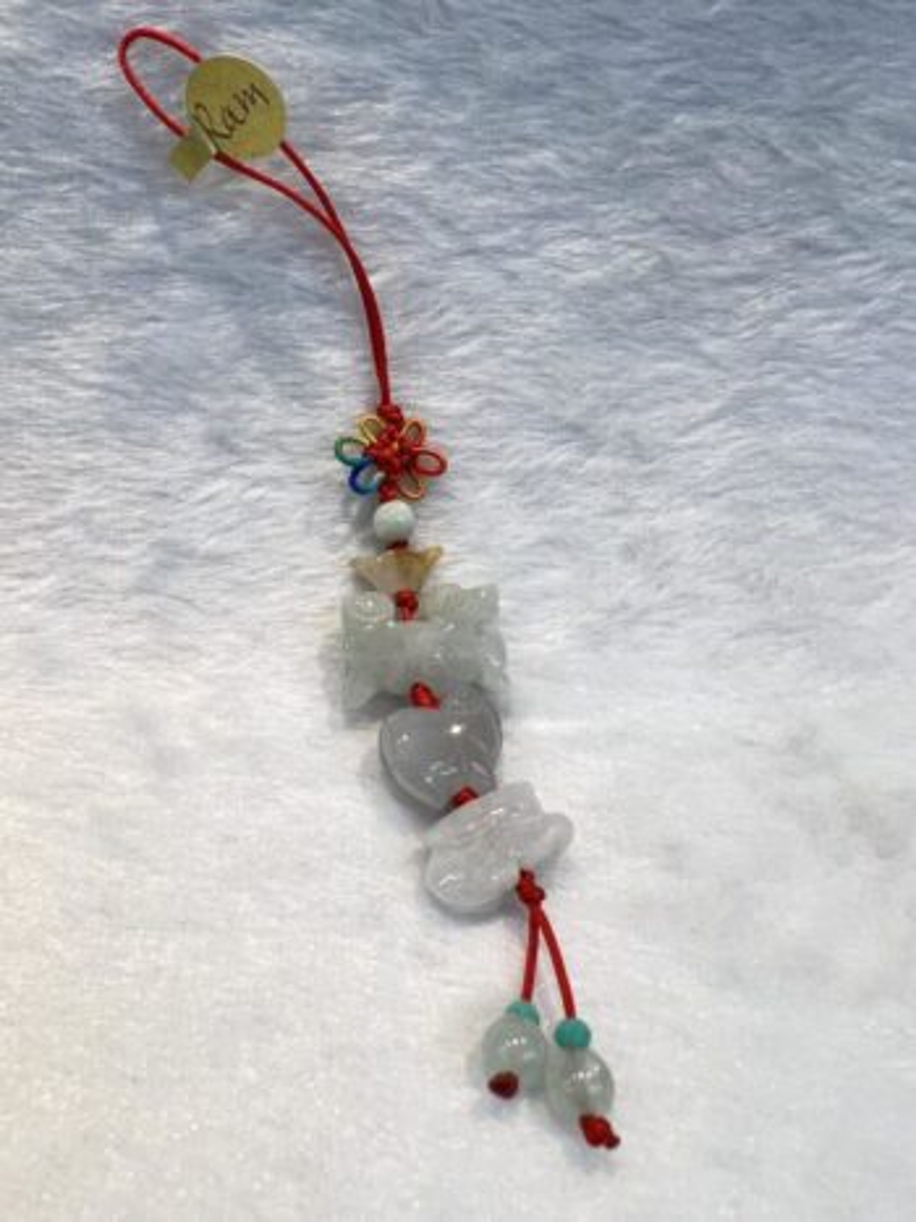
does the spot at x=11, y=498 exceed 20cm in distance from the camera
Answer yes or no. -> Yes.
what is distance of the heart-shaped pendant to the camera
Use centimeters. Tell me briefly. -> Maybe 33.9cm.
How far is the spot at x=48, y=372 from me, looking through this camera? Use centimeters. Tell me briefly. -> Around 36.2cm.
distance from camera to the hanging charm string @ x=401, y=584? Use centimeters. Tell me briefly. -> Approximately 35.8cm.
Estimate how far from the lens the gold paper tag @ x=229, y=113 is. Use centimeters. Tell me briefly. -> The gold paper tag @ x=229, y=113 sits about 35.5cm away.
Distance from the heart-shaped pendant @ x=443, y=747 to the red cord @ x=273, y=184? Use centimeters. Tell me briefly. -> I'd say 9.1cm.
